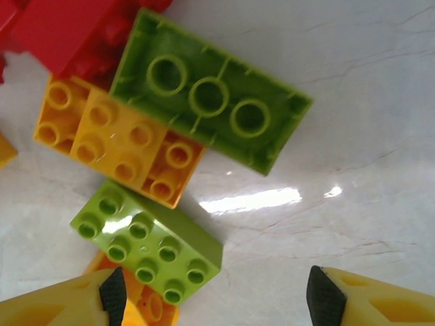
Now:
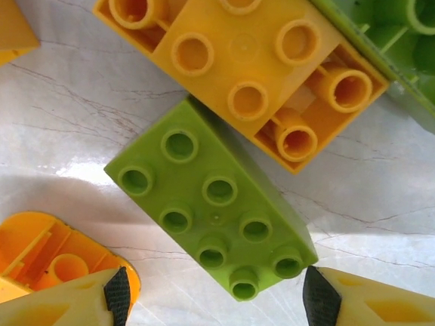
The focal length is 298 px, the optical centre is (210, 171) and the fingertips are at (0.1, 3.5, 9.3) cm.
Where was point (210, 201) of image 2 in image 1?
[134, 238]
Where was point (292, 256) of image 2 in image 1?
[195, 270]
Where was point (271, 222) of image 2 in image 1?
[175, 248]
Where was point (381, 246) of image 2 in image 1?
[279, 245]
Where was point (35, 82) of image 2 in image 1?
[20, 174]
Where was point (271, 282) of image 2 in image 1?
[193, 289]
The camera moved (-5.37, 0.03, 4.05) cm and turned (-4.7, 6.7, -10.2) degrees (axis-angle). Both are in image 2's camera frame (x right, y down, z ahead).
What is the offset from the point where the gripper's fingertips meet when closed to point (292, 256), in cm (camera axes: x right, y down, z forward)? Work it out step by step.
In image 1: (195, 270)
Lens distortion: small
Corrected for the turn = (195, 270) rotated by (4.7, -6.7, 10.2) degrees = (145, 238)
Parallax in x = 145 - 292 = -147 px
Pixels from centre = 145 - 210 = -65 px
Depth = (focal length * move right - pixels from centre * move ahead) / parallax = (298 * (-5.37) - (-65) * 4.05) / (-147) = (-1600.26 - (-263.25)) / (-147) = -1337.01 / (-147) = 9.1 cm
Right of the camera = (x - centre x) * depth / focal length = (292 - 210) * 9.1 / 298 = 2.5 cm
Down from the camera = (y - centre y) * depth / focal length = (256 - 171) * 9.1 / 298 = 2.6 cm
Offset = (right, down, depth) - fingertips = (2.5, 2.6, 9.1) - (0.1, 3.5, 9.3) = (2.4, -0.9, -0.2) cm
Would the fingertips close on that exact spot? maybe
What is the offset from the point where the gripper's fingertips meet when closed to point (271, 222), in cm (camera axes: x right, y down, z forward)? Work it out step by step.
In image 1: (175, 248)
Lens distortion: small
Corrected for the turn = (175, 248) rotated by (4.7, -6.7, 10.2) degrees = (129, 213)
Parallax in x = 129 - 271 = -142 px
Pixels from centre = 129 - 210 = -81 px
Depth = (focal length * move right - pixels from centre * move ahead) / parallax = (298 * (-5.37) - (-81) * 4.05) / (-142) = (-1600.26 - (-328.05)) / (-142) = -1272.21 / (-142) = 9.0 cm
Right of the camera = (x - centre x) * depth / focal length = (271 - 210) * 9.0 / 298 = 1.8 cm
Down from the camera = (y - centre y) * depth / focal length = (222 - 171) * 9.0 / 298 = 1.5 cm
Offset = (right, down, depth) - fingertips = (1.8, 1.5, 9.0) - (0.1, 3.5, 9.3) = (1.7, -2.0, -0.3) cm
Would the fingertips close on that exact spot? no
